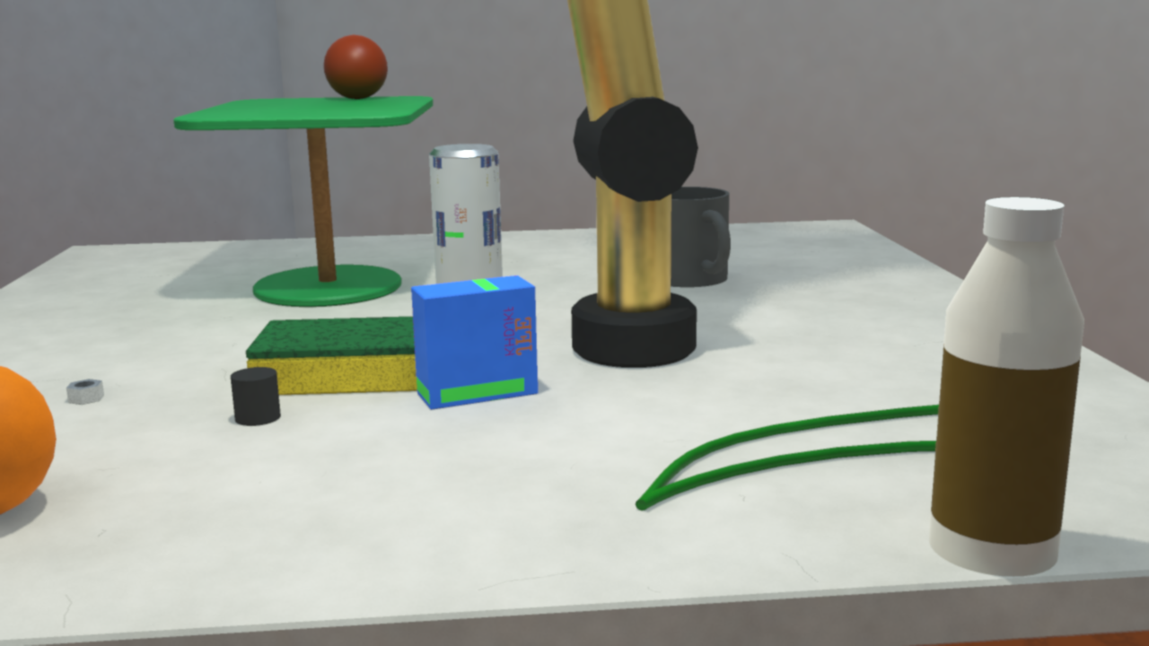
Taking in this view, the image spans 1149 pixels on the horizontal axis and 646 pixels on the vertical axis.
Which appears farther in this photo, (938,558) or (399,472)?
(399,472)

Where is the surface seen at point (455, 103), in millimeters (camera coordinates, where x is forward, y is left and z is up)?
(3913, 417, 769)

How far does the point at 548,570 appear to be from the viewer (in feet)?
1.604

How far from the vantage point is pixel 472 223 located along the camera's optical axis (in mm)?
850

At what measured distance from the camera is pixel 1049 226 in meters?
0.448

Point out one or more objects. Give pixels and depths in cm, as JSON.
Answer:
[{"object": "ball", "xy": [355, 66], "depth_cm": 97.9}, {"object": "box", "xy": [475, 341], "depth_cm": 68.5}]

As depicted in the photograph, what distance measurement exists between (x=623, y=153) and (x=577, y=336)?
0.133m

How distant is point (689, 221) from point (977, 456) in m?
0.513

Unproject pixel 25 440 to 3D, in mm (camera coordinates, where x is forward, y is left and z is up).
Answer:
(528, 259, -56)

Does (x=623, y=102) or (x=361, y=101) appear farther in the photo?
(x=361, y=101)

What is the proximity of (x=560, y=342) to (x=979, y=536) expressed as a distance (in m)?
0.397

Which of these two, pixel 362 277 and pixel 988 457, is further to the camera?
pixel 362 277

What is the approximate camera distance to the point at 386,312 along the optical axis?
908mm

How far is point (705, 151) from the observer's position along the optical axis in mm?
3383

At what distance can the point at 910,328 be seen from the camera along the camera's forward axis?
2.749ft

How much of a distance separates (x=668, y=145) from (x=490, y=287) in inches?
5.94

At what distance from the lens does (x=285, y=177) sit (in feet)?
14.710

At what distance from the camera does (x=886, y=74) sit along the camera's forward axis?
9.870 ft
